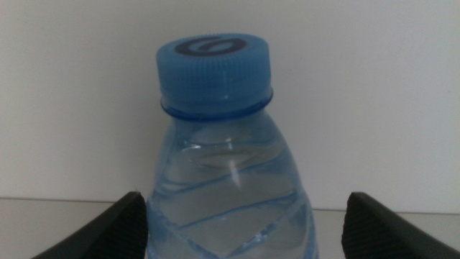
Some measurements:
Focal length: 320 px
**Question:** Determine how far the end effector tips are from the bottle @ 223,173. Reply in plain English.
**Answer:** The separation between the fingertips and the bottle @ 223,173 measures 13.1 cm.

